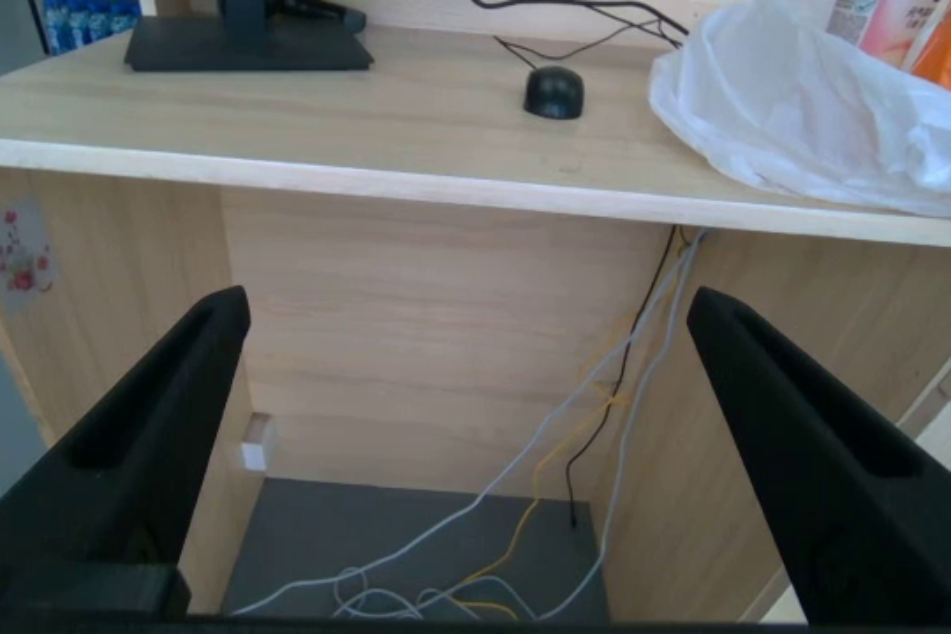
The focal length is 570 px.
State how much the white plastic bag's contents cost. The photo doesn't show what the bag's contents cost.
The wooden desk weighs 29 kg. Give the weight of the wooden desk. 29 kg
Camera distance of the black mouse @ 552,92? Measure in m. Round it. 0.50
width check, the black mouse @ 552,92 vs 0.1 m: is it wider No
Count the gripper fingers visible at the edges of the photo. Two gripper fingers
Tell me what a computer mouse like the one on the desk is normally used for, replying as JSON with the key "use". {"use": "moving the pointer and clicking on a computer screen"}
